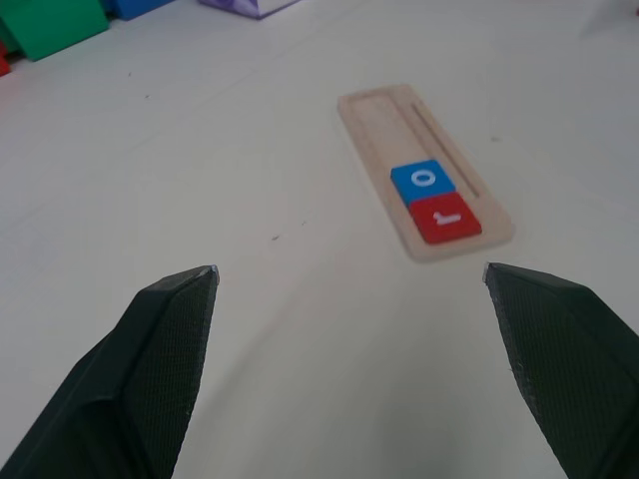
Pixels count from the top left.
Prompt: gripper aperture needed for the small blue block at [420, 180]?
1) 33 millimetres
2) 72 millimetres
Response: 1) 33 millimetres

